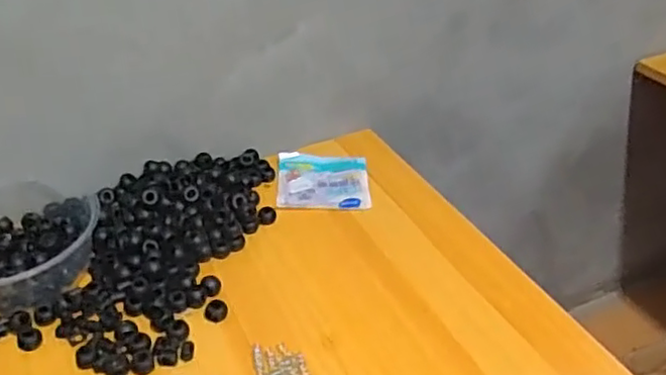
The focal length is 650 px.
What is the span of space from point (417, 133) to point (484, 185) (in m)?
0.19

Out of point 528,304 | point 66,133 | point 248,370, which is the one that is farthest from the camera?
point 66,133

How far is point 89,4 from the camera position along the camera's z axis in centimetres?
56.9

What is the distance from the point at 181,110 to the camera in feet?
2.15

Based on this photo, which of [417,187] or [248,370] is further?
[417,187]

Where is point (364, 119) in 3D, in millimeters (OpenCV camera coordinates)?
(36, -78, 746)

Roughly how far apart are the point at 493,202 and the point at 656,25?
32.3 cm

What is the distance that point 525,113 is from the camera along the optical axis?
88.4cm

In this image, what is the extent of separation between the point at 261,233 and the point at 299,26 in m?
0.22

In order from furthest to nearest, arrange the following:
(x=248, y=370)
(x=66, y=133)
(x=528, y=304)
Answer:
(x=66, y=133)
(x=528, y=304)
(x=248, y=370)

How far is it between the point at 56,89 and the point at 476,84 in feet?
1.59

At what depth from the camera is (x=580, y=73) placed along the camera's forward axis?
2.910ft

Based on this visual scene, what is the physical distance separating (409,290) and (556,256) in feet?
2.06

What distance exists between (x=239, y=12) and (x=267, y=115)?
0.381 feet

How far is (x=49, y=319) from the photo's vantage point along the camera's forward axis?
1.715 ft

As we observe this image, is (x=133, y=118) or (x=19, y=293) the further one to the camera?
(x=133, y=118)

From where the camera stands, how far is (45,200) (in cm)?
63.1

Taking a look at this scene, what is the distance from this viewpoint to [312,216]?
0.64 m

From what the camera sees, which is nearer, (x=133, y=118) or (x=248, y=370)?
(x=248, y=370)

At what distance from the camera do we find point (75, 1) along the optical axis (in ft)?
1.84

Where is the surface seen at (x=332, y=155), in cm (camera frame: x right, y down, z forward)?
(-0.1, -3.6, 71.9)

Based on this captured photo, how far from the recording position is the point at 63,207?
63.2 cm

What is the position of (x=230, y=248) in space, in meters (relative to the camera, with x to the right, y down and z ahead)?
(-0.094, 0.055, 0.597)
